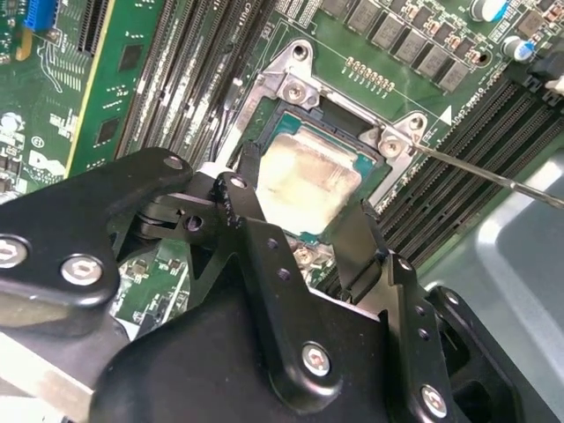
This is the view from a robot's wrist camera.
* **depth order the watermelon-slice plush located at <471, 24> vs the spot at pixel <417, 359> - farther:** not in this picture
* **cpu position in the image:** <308, 181>
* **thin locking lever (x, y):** <492, 176>
